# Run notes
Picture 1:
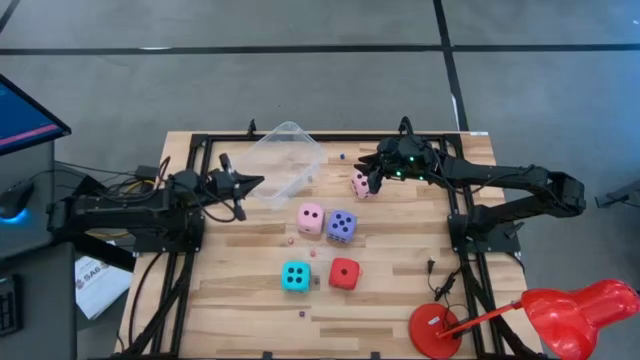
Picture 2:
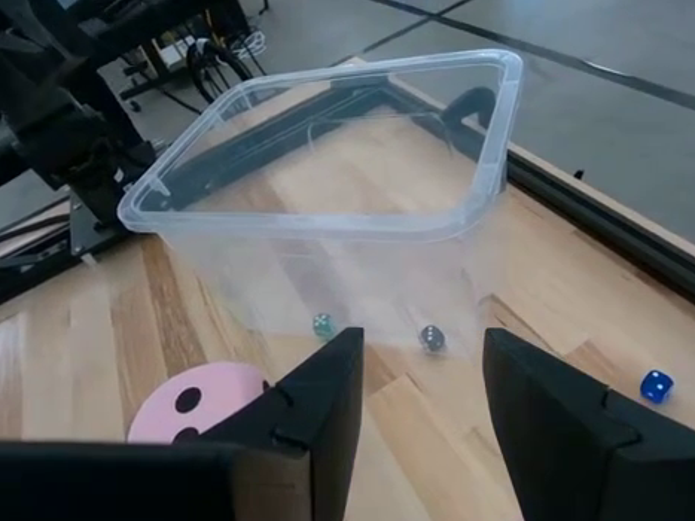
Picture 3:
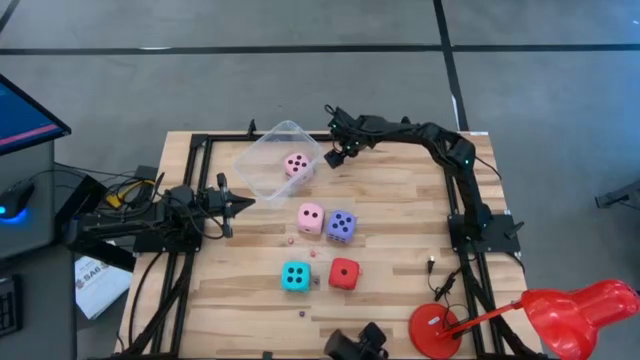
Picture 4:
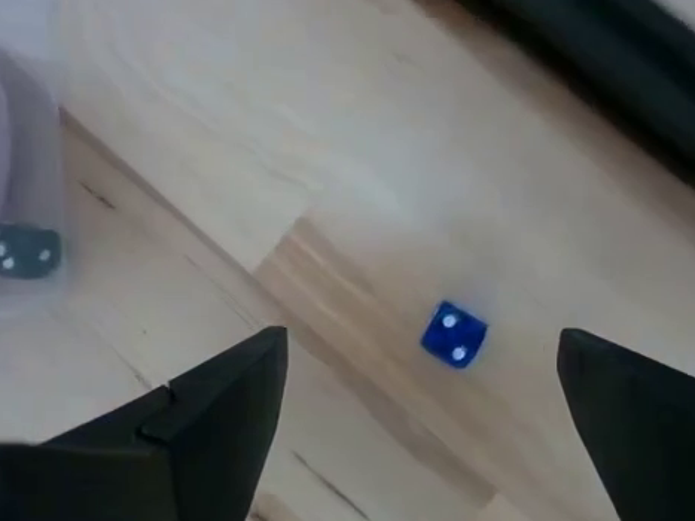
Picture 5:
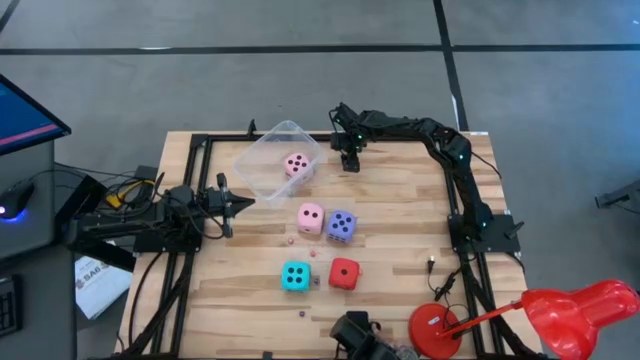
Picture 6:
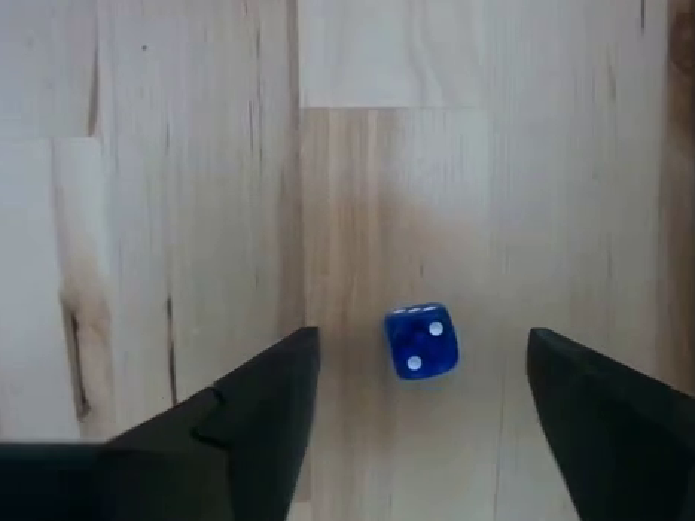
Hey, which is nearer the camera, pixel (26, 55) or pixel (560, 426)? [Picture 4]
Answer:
pixel (560, 426)
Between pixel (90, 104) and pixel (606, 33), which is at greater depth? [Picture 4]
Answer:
pixel (90, 104)
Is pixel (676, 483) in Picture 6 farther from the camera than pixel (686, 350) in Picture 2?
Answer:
no
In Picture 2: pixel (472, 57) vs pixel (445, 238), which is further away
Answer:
pixel (472, 57)
